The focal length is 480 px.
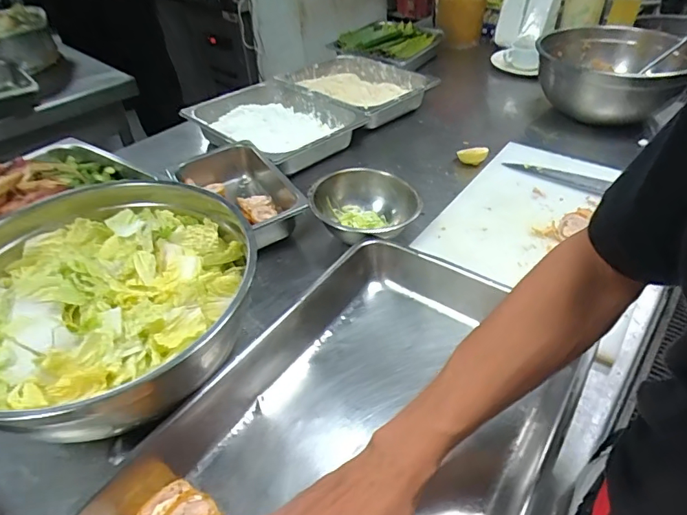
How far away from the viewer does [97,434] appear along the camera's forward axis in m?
0.459

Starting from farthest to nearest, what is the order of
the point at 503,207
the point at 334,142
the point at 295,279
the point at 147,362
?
the point at 334,142 → the point at 503,207 → the point at 295,279 → the point at 147,362

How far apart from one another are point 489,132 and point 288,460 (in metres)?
0.975

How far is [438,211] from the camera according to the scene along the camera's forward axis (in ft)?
2.743

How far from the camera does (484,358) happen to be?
0.386 metres

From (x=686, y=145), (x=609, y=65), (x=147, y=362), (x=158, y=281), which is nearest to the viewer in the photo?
(x=686, y=145)

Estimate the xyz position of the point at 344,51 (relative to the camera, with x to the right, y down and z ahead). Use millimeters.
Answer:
(3, -610, 1412)

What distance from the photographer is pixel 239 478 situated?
0.481 meters

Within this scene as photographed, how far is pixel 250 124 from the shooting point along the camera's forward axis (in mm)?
1135

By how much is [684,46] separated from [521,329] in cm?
108.5

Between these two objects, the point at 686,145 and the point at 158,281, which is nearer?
the point at 686,145

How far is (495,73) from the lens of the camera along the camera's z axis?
1.434 meters

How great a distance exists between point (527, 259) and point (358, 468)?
44.8 centimetres

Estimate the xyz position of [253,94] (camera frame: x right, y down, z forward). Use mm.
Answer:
(-217, -392, 1144)

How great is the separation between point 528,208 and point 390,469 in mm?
584

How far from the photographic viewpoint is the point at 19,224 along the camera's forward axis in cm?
62.3

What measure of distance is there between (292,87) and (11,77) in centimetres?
97.9

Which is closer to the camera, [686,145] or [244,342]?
[686,145]

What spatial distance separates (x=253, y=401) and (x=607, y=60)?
3.873 feet

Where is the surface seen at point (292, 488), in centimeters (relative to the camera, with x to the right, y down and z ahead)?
(-5.2, 23.4, 48.3)

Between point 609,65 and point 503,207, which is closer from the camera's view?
point 503,207

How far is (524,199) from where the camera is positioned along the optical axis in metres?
0.840

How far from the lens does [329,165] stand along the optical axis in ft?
3.208
